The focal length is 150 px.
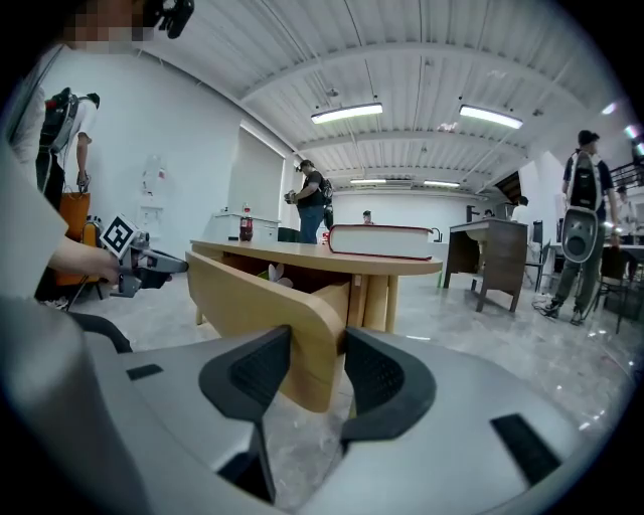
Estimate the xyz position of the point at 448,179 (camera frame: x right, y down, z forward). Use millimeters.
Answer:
(3863, -2254, 3512)

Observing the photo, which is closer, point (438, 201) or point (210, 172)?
point (210, 172)

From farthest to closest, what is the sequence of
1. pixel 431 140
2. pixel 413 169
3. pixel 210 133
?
pixel 413 169 > pixel 431 140 > pixel 210 133

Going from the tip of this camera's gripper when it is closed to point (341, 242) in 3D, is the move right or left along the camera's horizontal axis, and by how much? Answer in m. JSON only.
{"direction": "right", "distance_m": 0.043}

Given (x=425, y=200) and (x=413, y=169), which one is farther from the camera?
(x=425, y=200)

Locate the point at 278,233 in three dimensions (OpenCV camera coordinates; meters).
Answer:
(-0.764, -0.368, 2.691)

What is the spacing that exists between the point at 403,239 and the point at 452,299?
1.605m

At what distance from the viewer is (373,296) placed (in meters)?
0.225

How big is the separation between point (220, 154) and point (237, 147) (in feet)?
1.839

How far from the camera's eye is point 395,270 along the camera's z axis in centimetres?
16.9

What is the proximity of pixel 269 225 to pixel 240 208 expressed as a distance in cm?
68.0

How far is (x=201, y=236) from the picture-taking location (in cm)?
176.9

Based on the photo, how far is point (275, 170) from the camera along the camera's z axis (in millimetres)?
3259

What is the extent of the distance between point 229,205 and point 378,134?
10.835 ft

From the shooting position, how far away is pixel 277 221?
259.4 centimetres

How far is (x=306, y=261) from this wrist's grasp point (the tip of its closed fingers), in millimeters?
96

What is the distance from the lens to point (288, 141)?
3032 millimetres

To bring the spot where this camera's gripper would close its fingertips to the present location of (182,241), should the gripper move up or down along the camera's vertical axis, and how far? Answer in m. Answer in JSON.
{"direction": "up", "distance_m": 0.205}

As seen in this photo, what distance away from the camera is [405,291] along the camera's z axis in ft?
4.918

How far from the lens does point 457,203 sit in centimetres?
403.4

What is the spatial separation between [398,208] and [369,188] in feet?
4.125

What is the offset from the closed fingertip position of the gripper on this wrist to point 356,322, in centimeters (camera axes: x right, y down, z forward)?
(6.1, 4.9, 10.6)

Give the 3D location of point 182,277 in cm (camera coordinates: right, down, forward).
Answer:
(-160.6, 26.9, 140.8)

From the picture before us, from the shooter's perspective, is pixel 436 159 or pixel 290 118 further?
pixel 436 159

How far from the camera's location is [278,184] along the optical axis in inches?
135.18

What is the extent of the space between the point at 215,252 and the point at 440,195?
20.381 feet

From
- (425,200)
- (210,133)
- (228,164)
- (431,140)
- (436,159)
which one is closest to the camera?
(210,133)
